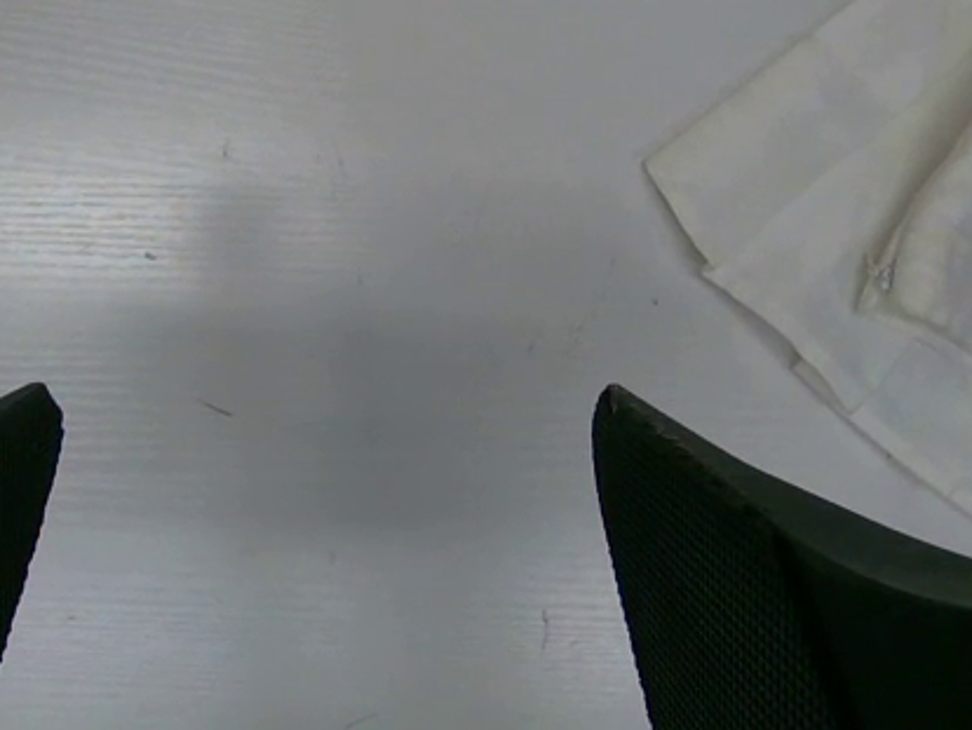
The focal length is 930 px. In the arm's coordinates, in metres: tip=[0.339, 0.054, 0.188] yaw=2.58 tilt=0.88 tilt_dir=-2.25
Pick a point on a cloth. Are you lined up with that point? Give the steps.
Cloth: at (898, 193)
Going straight down, the gripper lands at: (272, 336)
Offset right in the image ~ 0.241 m
Offset up in the image ~ 0.053 m
Image right, in the arm's axes = (cos(yaw), sin(yaw)) = (cos(2.58), sin(2.58)) = (-0.846, 0.533)
Image up, in the arm's axes = (-sin(yaw), cos(yaw)) = (-0.533, -0.846)
Move = offset right * image right + offset up * image up = 0.241 * (-0.846, 0.533) + 0.053 * (-0.533, -0.846) = (-0.232, 0.084) m
Target = tip + move = (0.339, 0.054) + (-0.232, 0.084) = (0.107, 0.138) m
Distance to move = sqrt((-0.232)**2 + 0.084**2) = 0.247 m
Lined up (within 0.02 m)? 0.247 >= 0.02, so no
